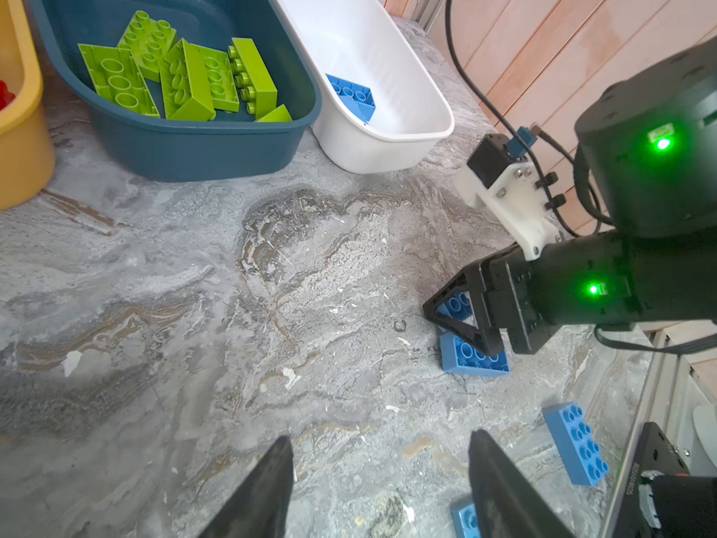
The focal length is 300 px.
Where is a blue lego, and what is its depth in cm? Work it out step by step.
Pixel: (576, 445)
Endpoints: (559, 451), (591, 437)
Apparent size = √((591 − 559)² + (451 − 437)²) = 35 px
Actual size ≈ 3.6 cm
Depth = focal length × actual size ÷ apparent size = 300 × 3.6 ÷ 35 = 30.9 cm
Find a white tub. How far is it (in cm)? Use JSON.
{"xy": [356, 45], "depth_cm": 41.0}
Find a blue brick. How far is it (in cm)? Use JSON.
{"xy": [463, 359], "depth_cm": 27.4}
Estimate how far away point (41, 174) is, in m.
0.178
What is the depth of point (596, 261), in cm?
17.8
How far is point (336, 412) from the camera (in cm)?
21.7
